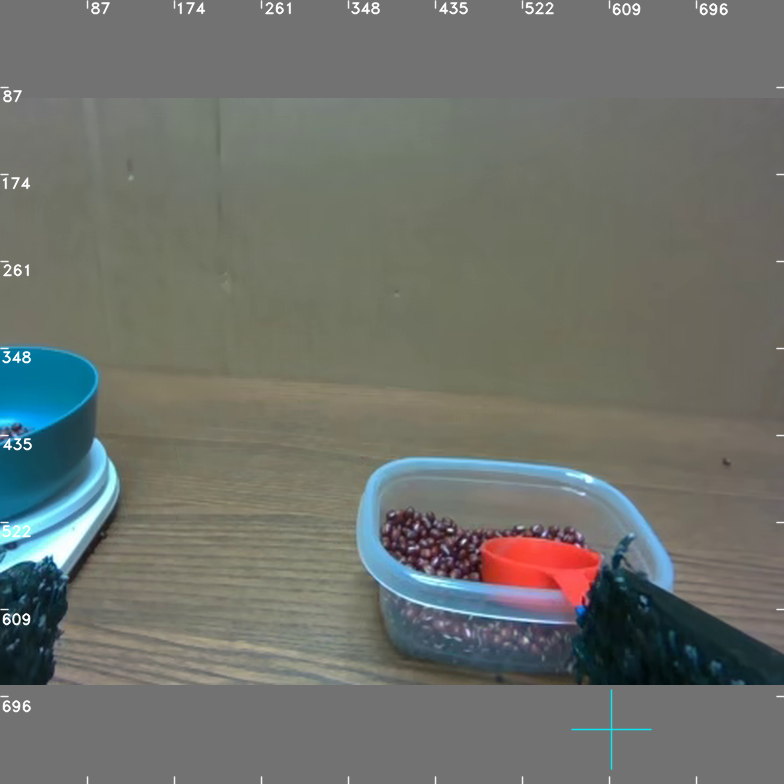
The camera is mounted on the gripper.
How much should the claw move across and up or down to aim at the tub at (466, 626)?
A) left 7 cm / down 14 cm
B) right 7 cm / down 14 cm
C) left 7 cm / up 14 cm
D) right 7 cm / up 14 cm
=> B
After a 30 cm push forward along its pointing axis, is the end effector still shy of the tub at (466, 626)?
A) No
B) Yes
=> A
